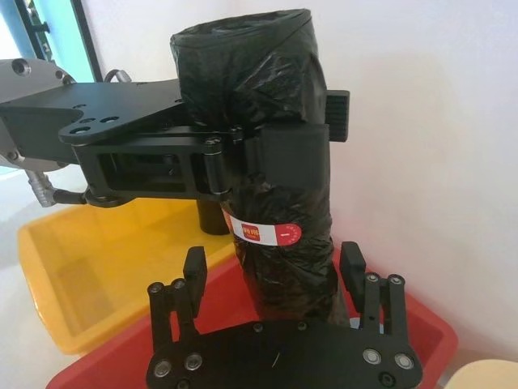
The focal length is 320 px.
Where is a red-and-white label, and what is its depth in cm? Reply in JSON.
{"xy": [261, 234], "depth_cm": 12.0}
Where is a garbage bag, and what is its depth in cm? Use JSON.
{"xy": [251, 73], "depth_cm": 8.8}
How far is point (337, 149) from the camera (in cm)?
28.5
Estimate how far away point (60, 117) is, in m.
0.127
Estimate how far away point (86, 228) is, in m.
0.371
